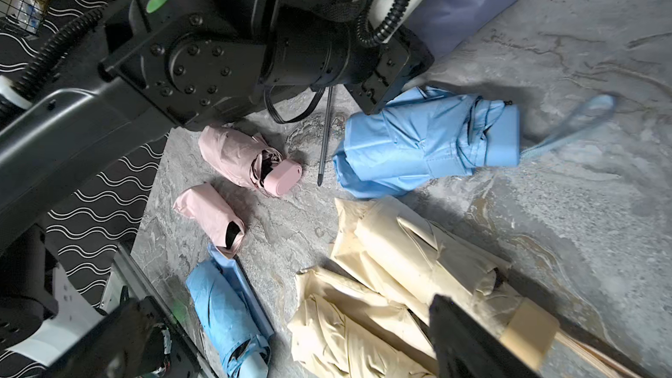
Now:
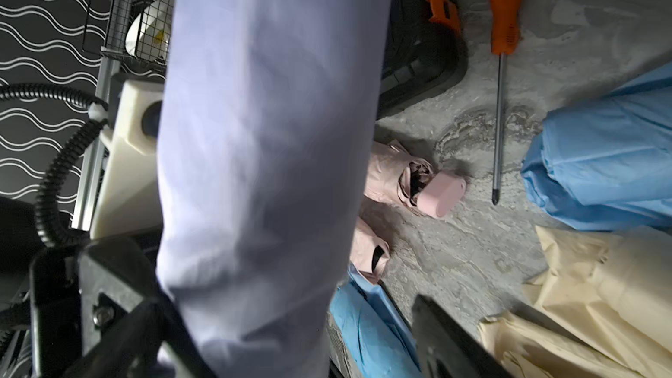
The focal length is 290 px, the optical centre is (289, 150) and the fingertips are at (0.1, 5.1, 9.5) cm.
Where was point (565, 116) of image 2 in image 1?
[357, 118]
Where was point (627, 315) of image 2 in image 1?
[371, 253]
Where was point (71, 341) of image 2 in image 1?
out of view
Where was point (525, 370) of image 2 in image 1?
[318, 304]
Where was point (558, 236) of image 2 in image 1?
[346, 204]
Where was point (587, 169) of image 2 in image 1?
[361, 154]
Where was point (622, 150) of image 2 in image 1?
[378, 142]
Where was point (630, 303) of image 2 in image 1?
[371, 245]
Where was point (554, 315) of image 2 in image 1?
[341, 263]
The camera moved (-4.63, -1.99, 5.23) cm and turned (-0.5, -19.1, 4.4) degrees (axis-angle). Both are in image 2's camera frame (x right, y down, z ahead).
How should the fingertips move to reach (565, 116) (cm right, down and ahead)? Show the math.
In image 1: (357, 118)
Lens distortion: small
Without the rotation = (357, 118) rotated by (0.5, 19.1, -4.4) degrees = (469, 100)
Parallax in x = 469 - 565 = -96 px
Pixels from centre = 469 - 289 = 180 px
Depth = (focal length * move right - pixels from centre * move ahead) / parallax = (290 * (-4.63) - 180 * 5.23) / (-96) = (-1342.7 - 941.4) / (-96) = -2284.1 / (-96) = 23.8 cm
Right of the camera: about 22.7 cm
Down from the camera: about -2.6 cm
Offset = (right, down, depth) - fingertips = (22.7, -2.6, 23.8) - (0.1, 5.1, 9.5) = (22.6, -7.7, 14.3) cm
Between the fingers? no
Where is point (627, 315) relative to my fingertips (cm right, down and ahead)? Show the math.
In image 1: (371, 253)
Lens distortion: small
Without the rotation = (371, 253) rotated by (0.5, 19.1, -4.4) degrees = (500, 256)
Parallax in x = 500 - 627 = -127 px
Pixels from centre = 500 - 289 = 211 px
Depth = (focal length * move right - pixels from centre * move ahead) / parallax = (290 * (-4.63) - 211 * 5.23) / (-127) = (-1342.7 - 1103.53) / (-127) = -2446.23 / (-127) = 19.3 cm
Right of the camera: about 22.5 cm
Down from the camera: about 10.3 cm
Offset = (right, down, depth) - fingertips = (22.5, 10.3, 19.3) - (0.1, 5.1, 9.5) = (22.4, 5.2, 9.8) cm
Between the fingers? no
